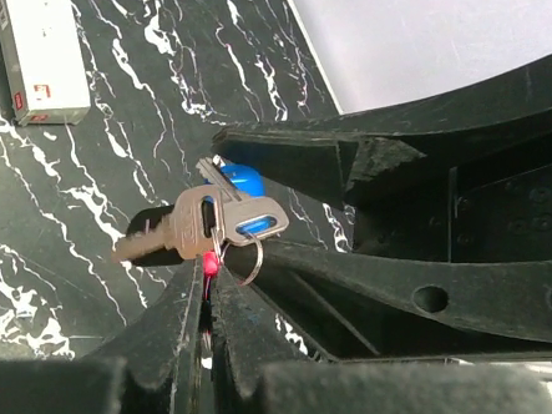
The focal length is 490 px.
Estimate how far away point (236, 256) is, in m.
0.166
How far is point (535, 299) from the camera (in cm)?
12.6
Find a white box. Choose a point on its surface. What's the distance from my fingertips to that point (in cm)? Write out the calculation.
Where the fingertips would meet: pixel (205, 263), depth ≈ 14.9 cm
White box: pixel (34, 11), depth ≈ 38.3 cm
Forward = object depth - fingertip depth = 38.3 - 14.9 = 23.4 cm
Right of the fingertips ≈ -13.8 cm
Down from the fingertips ≈ -16.8 cm
Total distance = √(forward² + right² + down²) = √(23.4² + (-13.8)² + (-16.8)²) = 31.9 cm
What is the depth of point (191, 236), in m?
0.167
